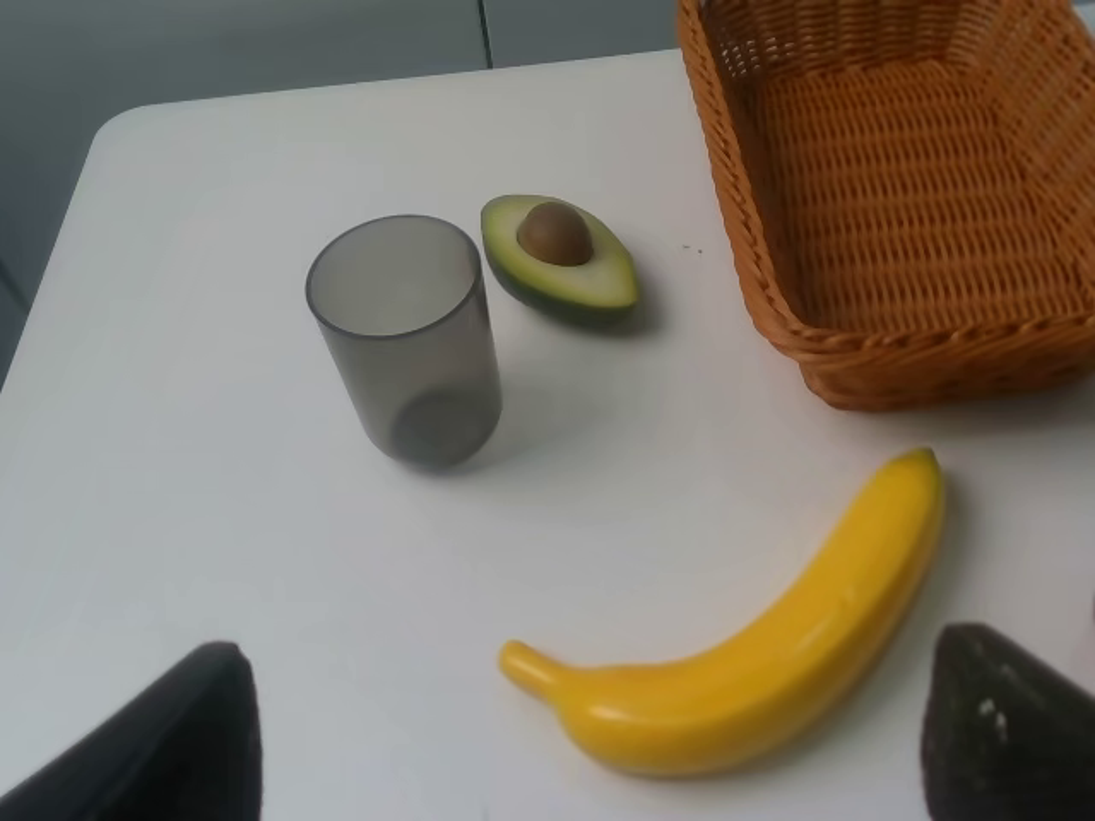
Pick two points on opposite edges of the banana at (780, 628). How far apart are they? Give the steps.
Real size ≈ 15.4 cm
Edges: (564, 731), (931, 558)
Apparent size = √((931 - 564)² + (731 - 558)²) = 406 px
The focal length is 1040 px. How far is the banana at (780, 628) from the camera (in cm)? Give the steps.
Depth = focal length × real size / apparent size = 1040 × 15.4 / 406 = 39.4 cm
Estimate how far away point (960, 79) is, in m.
0.597
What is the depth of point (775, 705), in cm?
35.8
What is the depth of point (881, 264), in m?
0.511
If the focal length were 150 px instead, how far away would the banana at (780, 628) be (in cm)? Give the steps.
Depth = focal length × real size / apparent size = 150 × 15.4 / 406 = 5.7 cm
